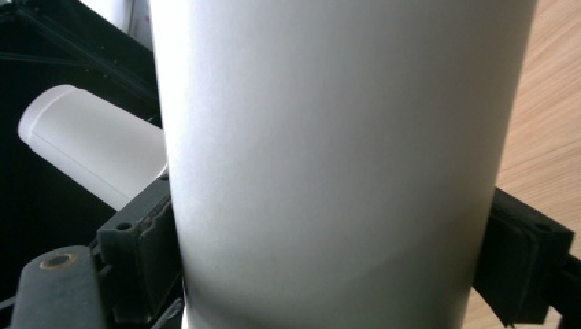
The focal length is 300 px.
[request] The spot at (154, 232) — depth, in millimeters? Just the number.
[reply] 68
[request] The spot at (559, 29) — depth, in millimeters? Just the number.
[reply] 289
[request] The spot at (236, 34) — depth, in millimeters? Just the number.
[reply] 47
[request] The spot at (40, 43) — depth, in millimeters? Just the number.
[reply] 1687
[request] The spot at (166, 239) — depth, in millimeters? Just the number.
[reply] 73
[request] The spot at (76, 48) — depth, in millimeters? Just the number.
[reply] 1743
